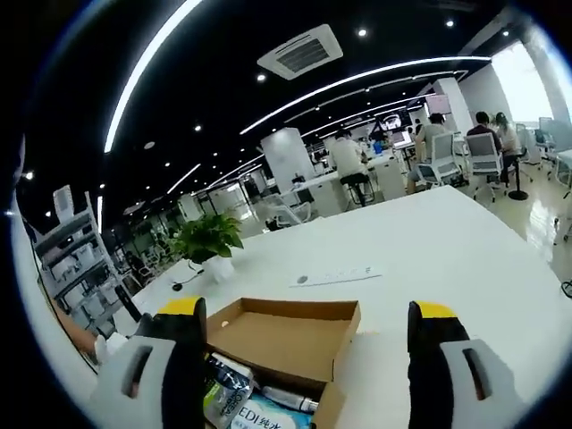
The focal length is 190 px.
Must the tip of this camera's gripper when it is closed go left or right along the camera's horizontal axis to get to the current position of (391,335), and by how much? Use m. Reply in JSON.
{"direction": "right", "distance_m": 0.156}

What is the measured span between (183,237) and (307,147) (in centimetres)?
570.9

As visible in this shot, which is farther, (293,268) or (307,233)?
(307,233)

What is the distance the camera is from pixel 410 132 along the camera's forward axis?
2.66m

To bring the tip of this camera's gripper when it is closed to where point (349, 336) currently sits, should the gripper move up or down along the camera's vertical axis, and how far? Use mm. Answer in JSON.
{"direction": "down", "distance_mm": 123}

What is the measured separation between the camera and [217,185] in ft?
18.47

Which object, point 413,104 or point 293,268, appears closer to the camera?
point 293,268

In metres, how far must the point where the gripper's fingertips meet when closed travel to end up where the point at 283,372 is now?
0.18

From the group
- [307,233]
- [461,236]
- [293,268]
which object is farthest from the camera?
[307,233]

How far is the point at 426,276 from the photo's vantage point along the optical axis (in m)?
0.36

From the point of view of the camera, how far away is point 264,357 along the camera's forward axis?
239 millimetres

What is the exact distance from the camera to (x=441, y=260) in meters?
0.38

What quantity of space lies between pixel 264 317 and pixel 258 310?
0.106 ft

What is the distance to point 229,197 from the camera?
565.8 centimetres

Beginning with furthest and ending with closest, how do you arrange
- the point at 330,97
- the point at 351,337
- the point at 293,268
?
the point at 330,97
the point at 293,268
the point at 351,337

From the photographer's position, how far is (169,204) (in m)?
5.10

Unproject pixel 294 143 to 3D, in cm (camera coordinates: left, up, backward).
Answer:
(21.6, 230.7, -545.1)

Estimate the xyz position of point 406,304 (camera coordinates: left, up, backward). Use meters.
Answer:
(-0.221, -0.181, -0.324)

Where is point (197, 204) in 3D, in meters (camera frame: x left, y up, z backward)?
(3.448, 0.483, -5.583)

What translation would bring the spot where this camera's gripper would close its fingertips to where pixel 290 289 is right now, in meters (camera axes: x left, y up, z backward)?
(0.045, -0.165, -0.433)

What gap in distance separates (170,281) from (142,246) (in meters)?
5.16

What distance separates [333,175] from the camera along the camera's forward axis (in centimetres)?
336.7

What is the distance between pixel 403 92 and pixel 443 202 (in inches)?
252.36

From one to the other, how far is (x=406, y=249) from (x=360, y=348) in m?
0.34

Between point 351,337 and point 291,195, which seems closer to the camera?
point 351,337

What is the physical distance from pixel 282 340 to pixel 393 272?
325mm

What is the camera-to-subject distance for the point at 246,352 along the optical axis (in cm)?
25.8
